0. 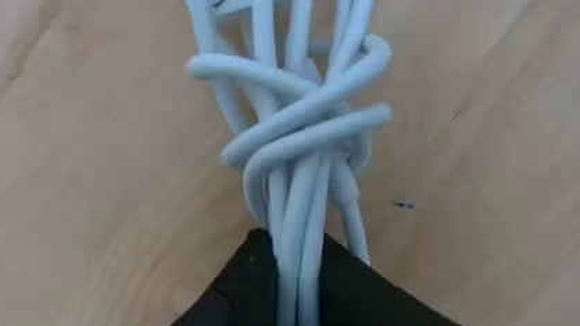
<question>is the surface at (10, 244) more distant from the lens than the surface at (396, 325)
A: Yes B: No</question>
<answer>A</answer>
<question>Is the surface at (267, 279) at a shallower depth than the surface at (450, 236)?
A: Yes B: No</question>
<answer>A</answer>
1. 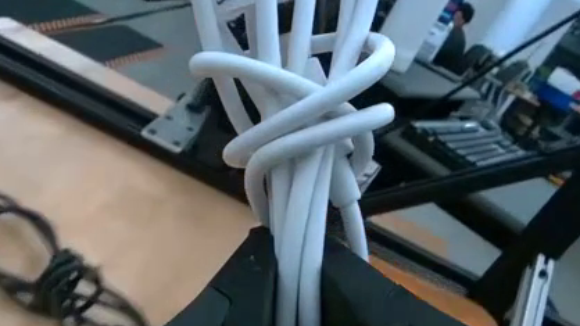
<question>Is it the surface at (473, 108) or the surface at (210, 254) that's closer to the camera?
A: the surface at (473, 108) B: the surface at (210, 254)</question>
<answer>B</answer>
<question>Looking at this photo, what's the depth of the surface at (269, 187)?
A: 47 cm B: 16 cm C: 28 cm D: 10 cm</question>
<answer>D</answer>
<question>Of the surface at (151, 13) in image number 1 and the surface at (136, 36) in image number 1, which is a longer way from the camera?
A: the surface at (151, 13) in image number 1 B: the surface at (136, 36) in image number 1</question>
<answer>A</answer>
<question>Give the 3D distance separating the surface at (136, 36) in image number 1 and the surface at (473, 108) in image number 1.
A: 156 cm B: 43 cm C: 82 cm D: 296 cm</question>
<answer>D</answer>
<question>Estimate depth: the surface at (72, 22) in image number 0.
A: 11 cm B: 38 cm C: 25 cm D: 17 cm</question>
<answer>A</answer>
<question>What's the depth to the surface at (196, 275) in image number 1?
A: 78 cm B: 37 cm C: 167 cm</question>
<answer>B</answer>
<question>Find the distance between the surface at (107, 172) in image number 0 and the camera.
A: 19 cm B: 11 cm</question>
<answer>B</answer>
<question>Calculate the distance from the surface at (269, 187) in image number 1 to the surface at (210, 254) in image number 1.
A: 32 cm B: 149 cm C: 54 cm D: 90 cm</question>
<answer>A</answer>
